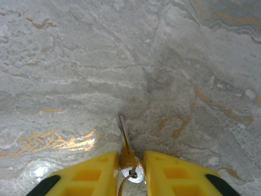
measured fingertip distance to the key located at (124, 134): 0.016 m
